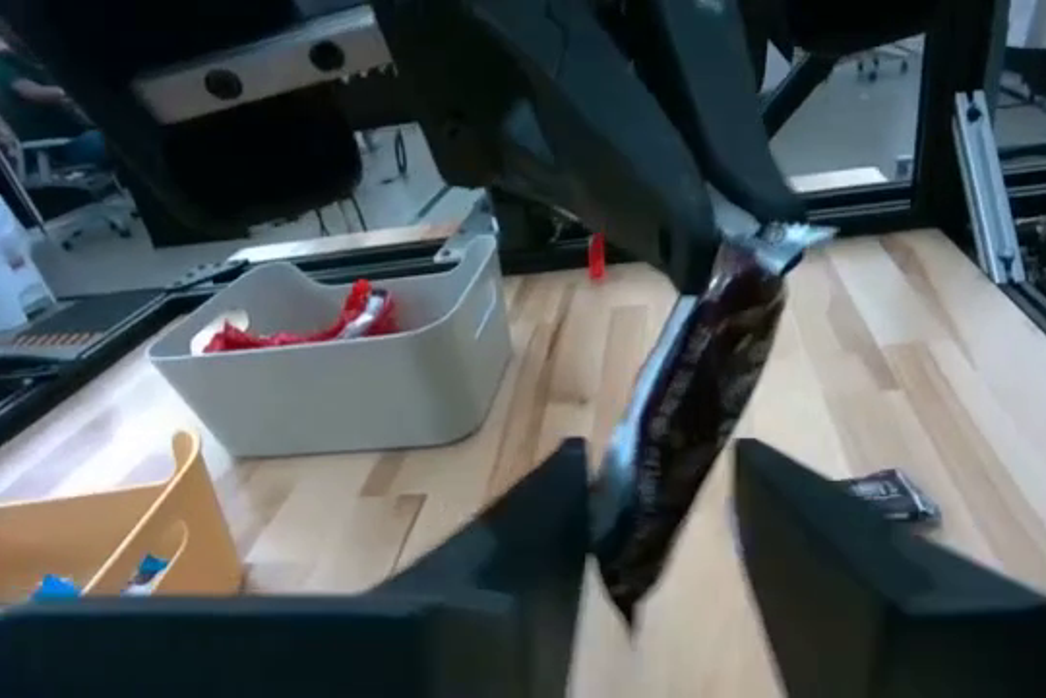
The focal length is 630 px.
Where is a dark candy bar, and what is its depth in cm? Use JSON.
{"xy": [709, 351], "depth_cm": 7.9}
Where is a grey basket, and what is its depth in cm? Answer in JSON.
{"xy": [374, 394], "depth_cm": 35.3}
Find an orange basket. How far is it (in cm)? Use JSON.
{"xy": [82, 539], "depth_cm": 31.0}
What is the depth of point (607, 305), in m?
0.51
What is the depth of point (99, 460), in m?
0.42
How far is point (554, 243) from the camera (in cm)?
58.1
